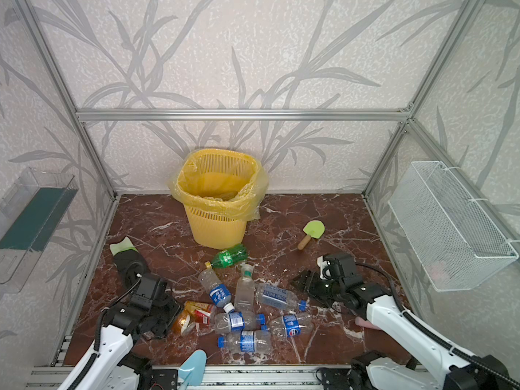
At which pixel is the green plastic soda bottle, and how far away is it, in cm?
(239, 253), 97.3 cm
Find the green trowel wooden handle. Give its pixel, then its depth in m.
(315, 228), 1.107 m
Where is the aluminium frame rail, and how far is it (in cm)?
(83, 115), 96.1 cm
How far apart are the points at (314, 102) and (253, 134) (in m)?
0.249
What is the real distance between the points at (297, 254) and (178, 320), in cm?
51.7
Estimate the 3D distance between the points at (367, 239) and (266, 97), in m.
0.683
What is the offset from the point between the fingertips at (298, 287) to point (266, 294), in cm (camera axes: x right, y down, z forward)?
-10.3, 2.5, 1.0
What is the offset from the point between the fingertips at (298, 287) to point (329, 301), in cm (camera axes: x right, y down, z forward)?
4.6, 0.1, -13.6
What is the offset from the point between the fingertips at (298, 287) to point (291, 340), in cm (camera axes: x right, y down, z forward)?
-3.0, 15.6, -2.6
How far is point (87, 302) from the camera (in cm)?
90.8
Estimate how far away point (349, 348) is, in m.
0.820
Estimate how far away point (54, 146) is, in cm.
88.6
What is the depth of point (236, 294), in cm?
87.9
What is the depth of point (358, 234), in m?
1.098
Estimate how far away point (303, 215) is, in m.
1.163
